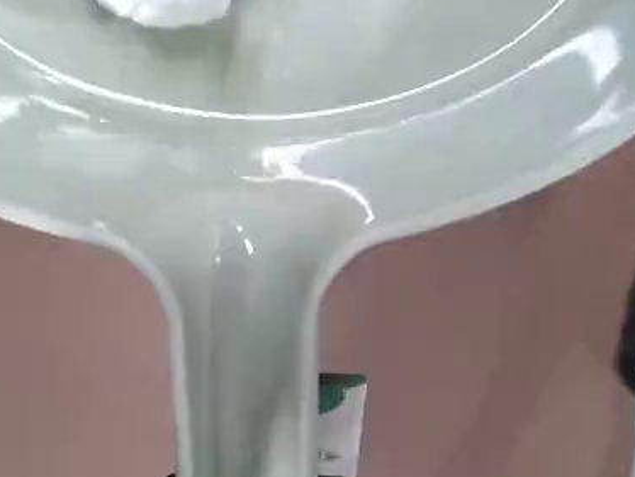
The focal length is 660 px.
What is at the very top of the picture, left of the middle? It is part of a crumpled-looking white object, cut off by the top edge of the picture.
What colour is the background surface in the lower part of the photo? The background surface is a dusty brownish pink.
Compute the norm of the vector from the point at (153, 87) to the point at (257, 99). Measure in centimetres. 2.7 cm.
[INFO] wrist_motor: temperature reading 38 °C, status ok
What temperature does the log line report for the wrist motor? The log line reports a wrist motor temperature of 38 °C.
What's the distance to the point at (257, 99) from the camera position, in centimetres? 17.2 cm.
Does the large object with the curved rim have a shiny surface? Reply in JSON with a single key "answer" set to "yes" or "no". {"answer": "yes"}
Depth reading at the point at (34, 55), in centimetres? 16.8 cm.
